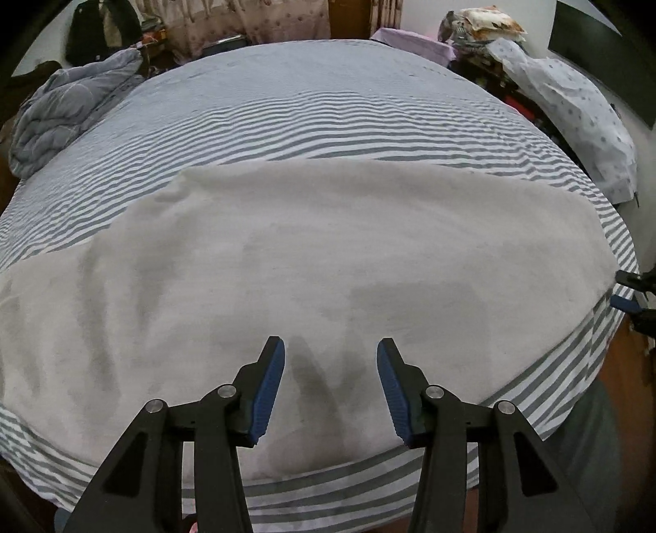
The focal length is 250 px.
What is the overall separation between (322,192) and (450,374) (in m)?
0.17

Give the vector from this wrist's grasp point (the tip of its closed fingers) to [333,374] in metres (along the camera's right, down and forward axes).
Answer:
(0.003, 0.022, 0.009)

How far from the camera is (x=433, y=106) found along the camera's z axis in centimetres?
35.5

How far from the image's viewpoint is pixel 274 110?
1.011 ft

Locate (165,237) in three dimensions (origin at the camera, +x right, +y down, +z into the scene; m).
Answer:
(-0.138, -0.034, 0.179)

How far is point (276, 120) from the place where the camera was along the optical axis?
28.9 cm

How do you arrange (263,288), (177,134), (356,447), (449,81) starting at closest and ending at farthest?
(356,447)
(263,288)
(177,134)
(449,81)

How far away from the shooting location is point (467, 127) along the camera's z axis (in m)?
0.32

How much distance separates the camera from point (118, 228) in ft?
0.58

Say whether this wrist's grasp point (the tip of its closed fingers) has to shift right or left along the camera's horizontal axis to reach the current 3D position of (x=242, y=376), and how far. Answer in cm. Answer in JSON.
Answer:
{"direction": "left", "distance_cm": 3.3}

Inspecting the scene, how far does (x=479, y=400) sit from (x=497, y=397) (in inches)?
0.70

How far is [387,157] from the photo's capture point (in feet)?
0.81

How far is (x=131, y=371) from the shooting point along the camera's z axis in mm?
128

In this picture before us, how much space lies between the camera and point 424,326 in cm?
15.4

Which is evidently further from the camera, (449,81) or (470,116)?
(449,81)

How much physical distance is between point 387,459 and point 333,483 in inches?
1.39

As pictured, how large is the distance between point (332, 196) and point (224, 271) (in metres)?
0.11

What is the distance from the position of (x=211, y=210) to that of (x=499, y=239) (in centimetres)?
26.1

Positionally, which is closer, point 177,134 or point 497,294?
point 497,294

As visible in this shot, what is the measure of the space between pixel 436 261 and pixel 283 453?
16.6 centimetres

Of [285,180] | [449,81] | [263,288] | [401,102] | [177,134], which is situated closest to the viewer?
[263,288]

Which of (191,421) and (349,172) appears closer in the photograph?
(191,421)

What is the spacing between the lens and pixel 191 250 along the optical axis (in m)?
0.17

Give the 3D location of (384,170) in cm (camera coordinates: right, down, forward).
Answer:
(5.1, -9.8, 21.4)

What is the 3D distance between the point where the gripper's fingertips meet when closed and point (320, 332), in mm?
21

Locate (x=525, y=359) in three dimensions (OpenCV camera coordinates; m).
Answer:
(0.152, 0.064, 0.144)

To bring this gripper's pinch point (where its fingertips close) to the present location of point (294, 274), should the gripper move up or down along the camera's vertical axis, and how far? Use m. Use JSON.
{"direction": "up", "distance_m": 0.037}
